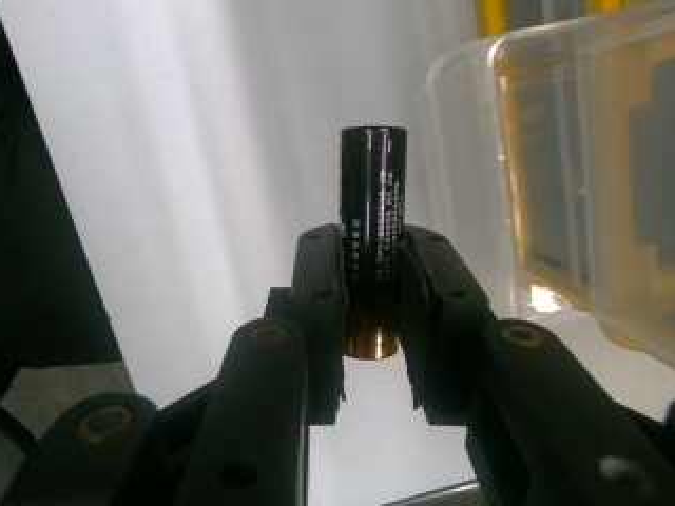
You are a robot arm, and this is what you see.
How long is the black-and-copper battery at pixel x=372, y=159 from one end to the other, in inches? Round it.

Approx. 2 inches

